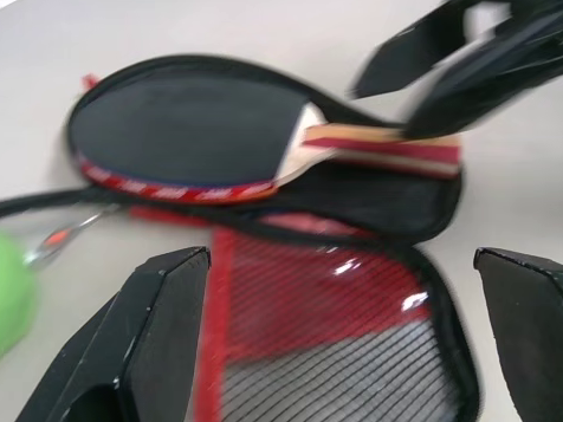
Question: Which is the closer of the two, the case at [329, 338] or the surface at [91, 203]?
Answer: the case at [329, 338]

Question: Which is the closer of the two, the surface at [471, 75] or the surface at [460, 194]?
Answer: the surface at [471, 75]

Question: Which is the closer of the two, the surface at [149, 64] or the surface at [523, 83]?
Answer: the surface at [523, 83]

Question: Which is the closer of the two, the surface at [296, 205] or the surface at [129, 354]?
Answer: the surface at [129, 354]

